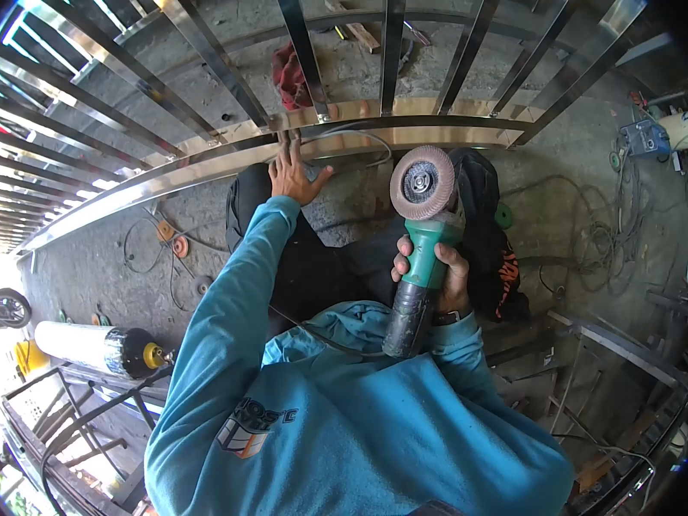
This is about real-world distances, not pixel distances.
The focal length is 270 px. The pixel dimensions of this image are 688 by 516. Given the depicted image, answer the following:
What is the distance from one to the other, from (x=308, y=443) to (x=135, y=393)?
0.860 metres

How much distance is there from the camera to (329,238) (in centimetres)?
77.6

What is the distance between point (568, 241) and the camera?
72.0cm

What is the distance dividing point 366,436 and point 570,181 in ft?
3.486

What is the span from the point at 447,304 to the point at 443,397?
0.468 ft

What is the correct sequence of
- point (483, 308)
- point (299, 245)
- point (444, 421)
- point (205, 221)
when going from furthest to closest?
point (205, 221), point (483, 308), point (299, 245), point (444, 421)

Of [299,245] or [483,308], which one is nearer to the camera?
[299,245]

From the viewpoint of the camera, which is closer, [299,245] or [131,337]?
[299,245]

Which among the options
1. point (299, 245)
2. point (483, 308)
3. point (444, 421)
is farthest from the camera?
point (483, 308)

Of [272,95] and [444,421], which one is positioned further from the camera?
[272,95]

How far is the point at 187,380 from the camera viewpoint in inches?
9.51

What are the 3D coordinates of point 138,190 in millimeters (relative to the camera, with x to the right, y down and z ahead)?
(-1439, -487, 1405)

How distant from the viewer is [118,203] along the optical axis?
1.389 meters

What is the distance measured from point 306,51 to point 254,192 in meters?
0.629

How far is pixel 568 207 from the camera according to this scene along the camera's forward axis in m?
0.708

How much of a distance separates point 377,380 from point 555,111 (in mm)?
711

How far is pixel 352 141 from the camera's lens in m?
0.711

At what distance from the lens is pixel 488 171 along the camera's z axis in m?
0.462

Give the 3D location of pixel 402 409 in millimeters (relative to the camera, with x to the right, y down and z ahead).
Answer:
(69, 172, 263)

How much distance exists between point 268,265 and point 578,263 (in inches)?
41.45

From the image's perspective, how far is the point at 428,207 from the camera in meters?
0.299

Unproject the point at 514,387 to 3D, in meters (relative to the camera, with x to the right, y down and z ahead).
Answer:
(0.683, 0.508, 0.798)

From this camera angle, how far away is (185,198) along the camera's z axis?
803 mm
